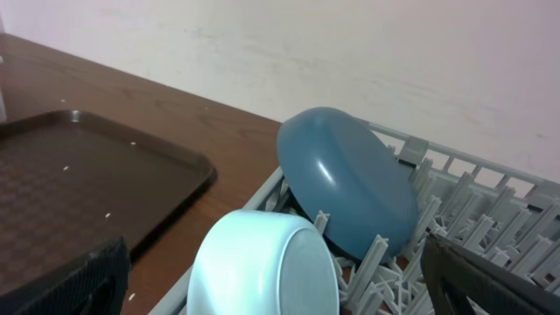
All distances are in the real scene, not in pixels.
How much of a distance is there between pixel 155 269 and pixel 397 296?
242 mm

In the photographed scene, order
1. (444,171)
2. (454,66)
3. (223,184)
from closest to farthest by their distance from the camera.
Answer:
(223,184)
(444,171)
(454,66)

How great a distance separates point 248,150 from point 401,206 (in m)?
0.29

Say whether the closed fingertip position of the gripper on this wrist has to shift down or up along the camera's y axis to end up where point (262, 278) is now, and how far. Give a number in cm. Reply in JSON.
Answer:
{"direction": "down", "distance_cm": 3.1}

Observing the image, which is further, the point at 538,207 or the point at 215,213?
the point at 538,207

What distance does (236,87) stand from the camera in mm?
648

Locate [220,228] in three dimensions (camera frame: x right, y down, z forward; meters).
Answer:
(-0.036, 0.046, 0.181)

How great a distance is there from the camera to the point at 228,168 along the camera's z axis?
0.45 m

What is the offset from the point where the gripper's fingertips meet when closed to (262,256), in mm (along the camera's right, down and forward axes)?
(-8, 22, 65)

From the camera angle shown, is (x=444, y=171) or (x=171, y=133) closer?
(x=444, y=171)

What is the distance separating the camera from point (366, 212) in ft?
0.85

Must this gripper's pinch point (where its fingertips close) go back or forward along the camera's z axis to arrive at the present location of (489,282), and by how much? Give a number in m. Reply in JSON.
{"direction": "back", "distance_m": 0.025}

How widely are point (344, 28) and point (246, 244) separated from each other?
1.596ft

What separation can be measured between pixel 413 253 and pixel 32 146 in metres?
0.53

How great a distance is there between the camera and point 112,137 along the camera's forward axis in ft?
1.49

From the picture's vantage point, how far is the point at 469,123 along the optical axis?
0.52 metres

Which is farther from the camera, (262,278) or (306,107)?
(306,107)

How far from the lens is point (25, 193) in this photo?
0.32 meters

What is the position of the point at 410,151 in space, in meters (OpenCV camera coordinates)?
(0.214, -0.007, 0.453)

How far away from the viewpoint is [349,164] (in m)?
0.28

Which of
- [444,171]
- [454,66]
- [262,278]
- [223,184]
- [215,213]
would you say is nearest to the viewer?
[262,278]

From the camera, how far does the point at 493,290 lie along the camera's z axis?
6.9cm

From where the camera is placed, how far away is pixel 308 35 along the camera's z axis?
1.819 ft

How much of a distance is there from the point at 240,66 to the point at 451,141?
0.46 metres

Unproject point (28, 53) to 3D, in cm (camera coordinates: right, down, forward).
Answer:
(-62.1, -25.5, 70.2)

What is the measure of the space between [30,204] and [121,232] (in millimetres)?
107

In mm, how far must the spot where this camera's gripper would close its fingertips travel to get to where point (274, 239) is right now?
76
